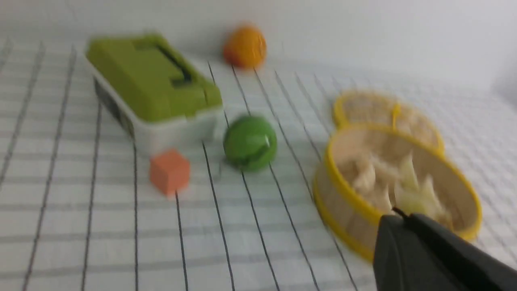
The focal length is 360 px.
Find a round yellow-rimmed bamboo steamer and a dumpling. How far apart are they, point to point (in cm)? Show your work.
Round yellow-rimmed bamboo steamer: pixel (372, 107), depth ≈ 70.3 cm
Dumpling: pixel (408, 175), depth ≈ 50.7 cm
Gap across the image ≈ 11.7 cm
Depth gap = 70.3 - 50.7 = 19.6 cm
Straight-line distance = √(gap across the image² + depth gap²) = √(11.7² + 19.6²) = 22.8 cm
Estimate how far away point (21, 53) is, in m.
0.585
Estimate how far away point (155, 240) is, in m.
0.394
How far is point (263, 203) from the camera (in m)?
0.472
